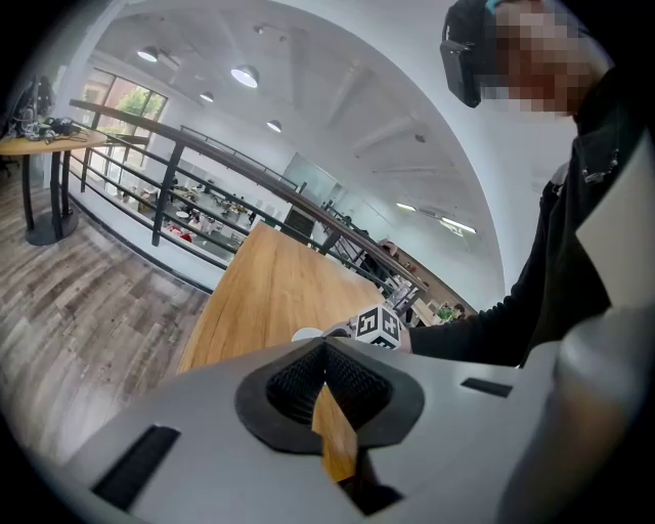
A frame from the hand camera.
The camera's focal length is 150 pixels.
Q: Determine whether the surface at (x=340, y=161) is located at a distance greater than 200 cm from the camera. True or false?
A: True.
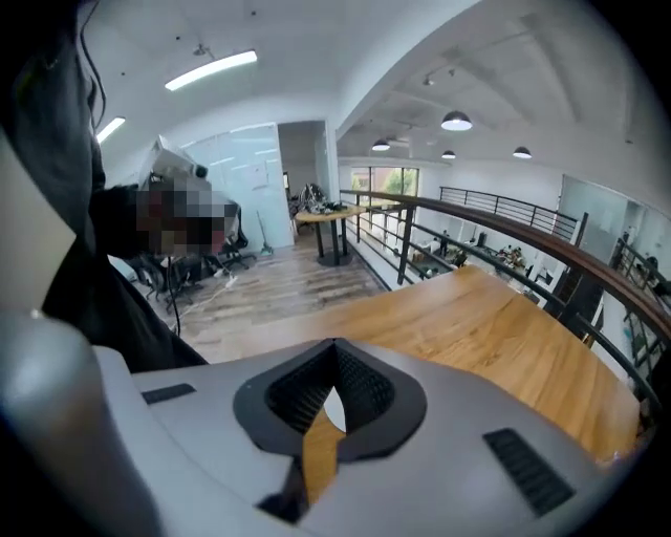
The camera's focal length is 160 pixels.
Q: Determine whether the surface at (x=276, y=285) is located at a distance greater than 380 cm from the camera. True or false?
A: False.
